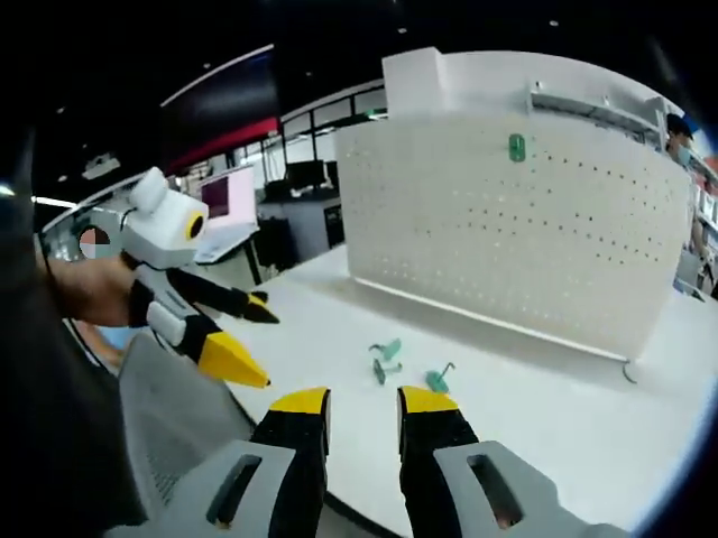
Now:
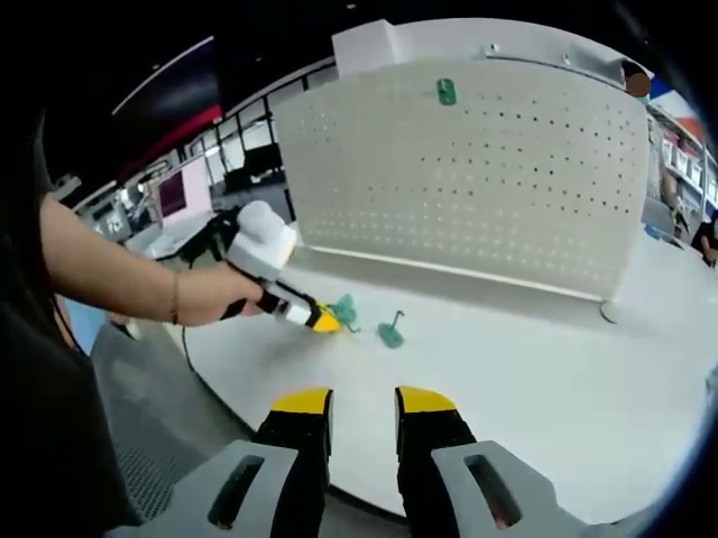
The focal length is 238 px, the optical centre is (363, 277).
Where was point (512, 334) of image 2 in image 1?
[543, 387]
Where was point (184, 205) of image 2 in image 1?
[227, 212]
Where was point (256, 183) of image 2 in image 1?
[296, 197]
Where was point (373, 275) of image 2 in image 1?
[418, 315]
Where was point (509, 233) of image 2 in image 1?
[553, 290]
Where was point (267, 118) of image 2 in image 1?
[312, 132]
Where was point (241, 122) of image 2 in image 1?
[285, 134]
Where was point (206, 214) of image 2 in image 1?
[250, 226]
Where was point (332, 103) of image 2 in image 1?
[398, 138]
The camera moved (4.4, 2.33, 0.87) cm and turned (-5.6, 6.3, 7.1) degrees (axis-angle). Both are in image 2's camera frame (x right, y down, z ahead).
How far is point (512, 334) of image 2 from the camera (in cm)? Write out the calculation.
In image 1: (543, 387)
Lens distortion: too large to triangulate
Estimated depth ≈ 27.7 cm
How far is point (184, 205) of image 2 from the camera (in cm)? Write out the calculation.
In image 1: (227, 212)
Lens distortion: too large to triangulate
Estimated depth ≈ 68.9 cm
